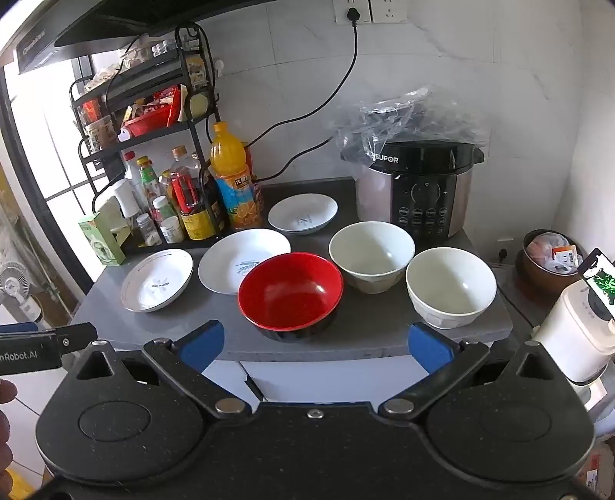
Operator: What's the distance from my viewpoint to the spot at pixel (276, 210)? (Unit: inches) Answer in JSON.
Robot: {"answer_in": 29.4}
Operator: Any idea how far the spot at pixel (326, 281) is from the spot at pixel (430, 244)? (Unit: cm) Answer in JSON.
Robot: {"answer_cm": 24.3}
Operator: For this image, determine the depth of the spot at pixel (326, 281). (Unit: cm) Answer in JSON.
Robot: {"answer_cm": 48.7}
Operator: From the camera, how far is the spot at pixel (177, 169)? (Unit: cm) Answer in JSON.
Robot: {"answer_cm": 59.6}
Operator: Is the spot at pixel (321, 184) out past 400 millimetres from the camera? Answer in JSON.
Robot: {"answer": true}
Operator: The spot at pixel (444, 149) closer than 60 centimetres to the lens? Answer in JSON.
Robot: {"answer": true}
